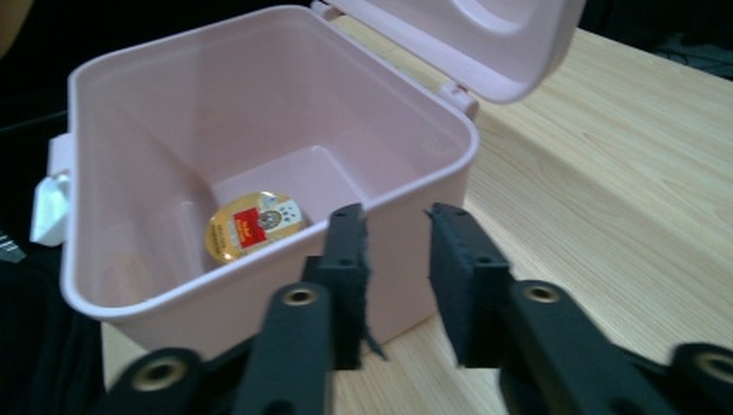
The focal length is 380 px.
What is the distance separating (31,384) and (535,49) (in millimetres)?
344

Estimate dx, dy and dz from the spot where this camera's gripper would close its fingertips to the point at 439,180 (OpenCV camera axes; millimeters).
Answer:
(20, -17, 33)

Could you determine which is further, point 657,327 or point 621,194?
point 621,194

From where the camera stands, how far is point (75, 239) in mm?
129

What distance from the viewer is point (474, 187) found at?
0.311 m

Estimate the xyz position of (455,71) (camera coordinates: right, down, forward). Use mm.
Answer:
(46, -70, 194)

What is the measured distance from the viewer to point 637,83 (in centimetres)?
39.6

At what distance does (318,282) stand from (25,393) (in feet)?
0.910

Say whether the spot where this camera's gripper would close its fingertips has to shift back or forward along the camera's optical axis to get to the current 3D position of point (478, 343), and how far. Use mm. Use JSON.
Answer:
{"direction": "back", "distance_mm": 33}

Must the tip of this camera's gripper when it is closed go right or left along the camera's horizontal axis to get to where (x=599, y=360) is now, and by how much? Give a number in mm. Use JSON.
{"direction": "right", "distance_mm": 25}

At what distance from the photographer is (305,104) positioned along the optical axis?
1.083 feet

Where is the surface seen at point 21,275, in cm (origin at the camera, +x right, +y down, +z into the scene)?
(-28.4, 5.7, 30.8)

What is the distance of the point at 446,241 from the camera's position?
89mm

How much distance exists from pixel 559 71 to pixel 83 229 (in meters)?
0.464

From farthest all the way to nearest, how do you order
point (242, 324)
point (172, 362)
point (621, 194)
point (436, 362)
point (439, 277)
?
point (621, 194), point (436, 362), point (242, 324), point (439, 277), point (172, 362)

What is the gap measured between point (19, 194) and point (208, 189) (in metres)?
0.255

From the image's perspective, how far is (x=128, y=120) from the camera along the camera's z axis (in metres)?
0.263

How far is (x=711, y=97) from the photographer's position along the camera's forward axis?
0.367 metres

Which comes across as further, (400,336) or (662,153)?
(662,153)

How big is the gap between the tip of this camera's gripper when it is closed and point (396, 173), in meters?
0.143

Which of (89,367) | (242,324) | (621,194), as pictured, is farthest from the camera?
(621,194)

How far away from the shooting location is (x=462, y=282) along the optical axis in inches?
3.08

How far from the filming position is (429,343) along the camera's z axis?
8.85 inches

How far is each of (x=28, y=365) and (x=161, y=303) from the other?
0.218 meters

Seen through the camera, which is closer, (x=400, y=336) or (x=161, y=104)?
(x=400, y=336)

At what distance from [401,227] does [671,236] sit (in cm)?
22.7

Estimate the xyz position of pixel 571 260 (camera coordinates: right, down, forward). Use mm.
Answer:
(140, 36, 256)
